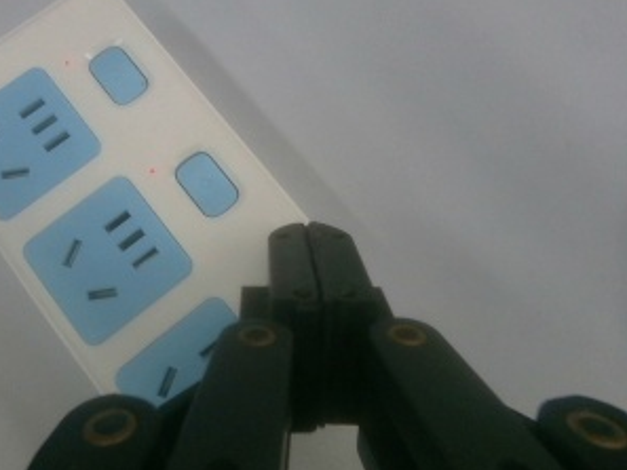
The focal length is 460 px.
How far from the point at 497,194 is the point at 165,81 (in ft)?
0.377

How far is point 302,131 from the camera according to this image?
0.523 feet

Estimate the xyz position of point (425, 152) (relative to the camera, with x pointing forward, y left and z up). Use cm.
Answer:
(16.3, -3.8, 2.9)

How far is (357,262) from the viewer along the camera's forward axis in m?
0.090

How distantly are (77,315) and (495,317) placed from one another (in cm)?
12.8

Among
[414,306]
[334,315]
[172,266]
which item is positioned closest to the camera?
[334,315]

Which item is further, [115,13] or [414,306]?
[414,306]

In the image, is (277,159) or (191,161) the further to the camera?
(277,159)

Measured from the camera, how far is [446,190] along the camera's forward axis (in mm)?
162

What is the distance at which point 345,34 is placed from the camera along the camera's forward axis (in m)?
0.167

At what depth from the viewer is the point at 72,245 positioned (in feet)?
0.380

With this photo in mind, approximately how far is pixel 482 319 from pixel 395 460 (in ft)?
0.334

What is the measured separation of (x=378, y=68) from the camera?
167 mm

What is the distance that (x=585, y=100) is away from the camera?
174 millimetres

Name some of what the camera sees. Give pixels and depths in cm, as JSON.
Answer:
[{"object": "strip", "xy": [62, 167], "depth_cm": 11.9}]

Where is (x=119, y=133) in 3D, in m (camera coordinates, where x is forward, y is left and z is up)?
(0.123, 0.054, 0.028)

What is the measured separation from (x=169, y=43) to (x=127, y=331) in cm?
10.4

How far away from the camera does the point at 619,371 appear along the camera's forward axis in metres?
0.159
